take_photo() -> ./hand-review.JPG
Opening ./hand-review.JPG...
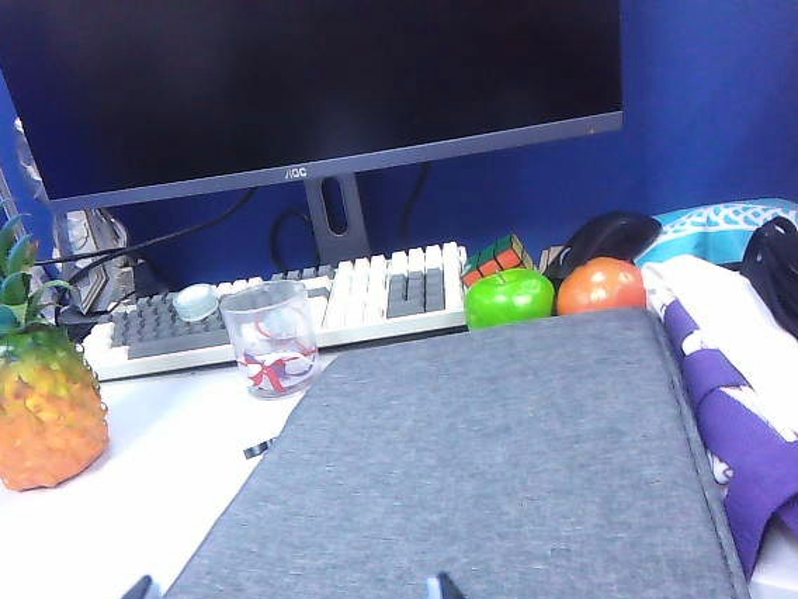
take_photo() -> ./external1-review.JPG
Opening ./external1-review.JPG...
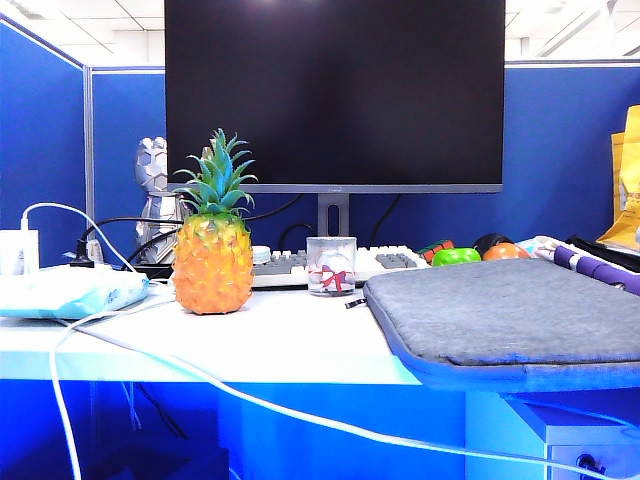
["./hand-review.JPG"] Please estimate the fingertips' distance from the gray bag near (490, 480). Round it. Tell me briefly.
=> The gray bag near (490, 480) is located 29 centimetres from the end effector's fingertips.
